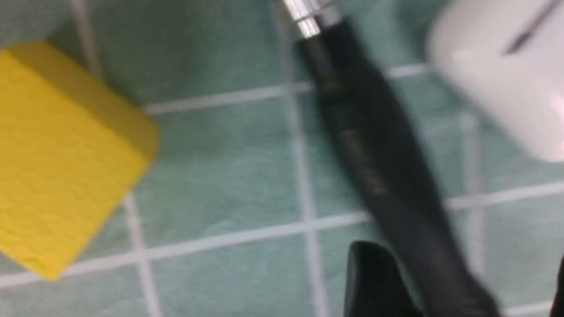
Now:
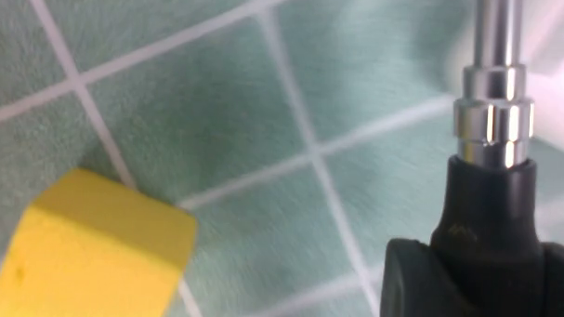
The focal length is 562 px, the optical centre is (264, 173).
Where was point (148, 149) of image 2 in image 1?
[124, 43]
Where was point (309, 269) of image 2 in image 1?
[258, 204]
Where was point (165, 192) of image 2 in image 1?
[132, 93]
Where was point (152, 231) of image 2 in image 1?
[118, 119]
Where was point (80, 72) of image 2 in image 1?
out of view
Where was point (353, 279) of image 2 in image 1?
[298, 222]
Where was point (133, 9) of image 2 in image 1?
out of view
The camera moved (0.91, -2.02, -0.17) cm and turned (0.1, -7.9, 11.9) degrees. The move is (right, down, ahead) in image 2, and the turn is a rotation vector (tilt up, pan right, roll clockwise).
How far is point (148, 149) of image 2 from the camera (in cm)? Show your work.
Same point in image 1: (124, 43)
Lens distortion: small
Corrected for the turn = (124, 43) rotated by (-0.1, 7.9, -11.9) degrees = (181, 70)
Disparity in y = 70 - 149 = -79 px
Pixels from centre = 70 - 173 = -103 px
Depth = (focal length × move down - pixels from centre × move ahead) / disparity = (562 × (-2.02) - (-103) × (-0.17)) / (-79) = (-1135.24 - 17.51) / (-79) = -1152.75 / (-79) = 14.6 cm
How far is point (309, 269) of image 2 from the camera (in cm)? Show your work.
Same point in image 1: (258, 204)
Lens distortion: small
Corrected for the turn = (258, 204) rotated by (-0.1, 7.9, -11.9) degrees = (342, 198)
Disparity in y = 198 - 269 = -71 px
Pixels from centre = 198 - 173 = 25 px
Depth = (focal length × move down - pixels from centre × move ahead) / disparity = (562 × (-2.02) - 25 × (-0.17)) / (-71) = (-1135.24 - (-4.25)) / (-71) = -1130.99 / (-71) = 15.9 cm
